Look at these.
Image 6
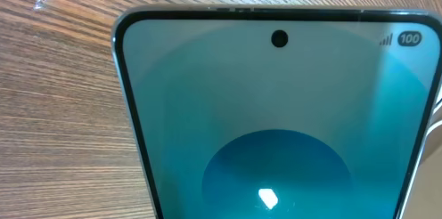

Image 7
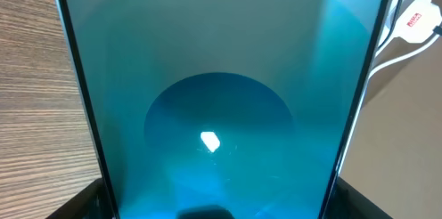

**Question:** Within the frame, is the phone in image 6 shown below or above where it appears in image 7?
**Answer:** below

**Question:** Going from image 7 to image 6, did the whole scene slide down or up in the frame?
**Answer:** down

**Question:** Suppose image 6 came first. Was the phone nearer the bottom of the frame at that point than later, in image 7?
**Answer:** yes

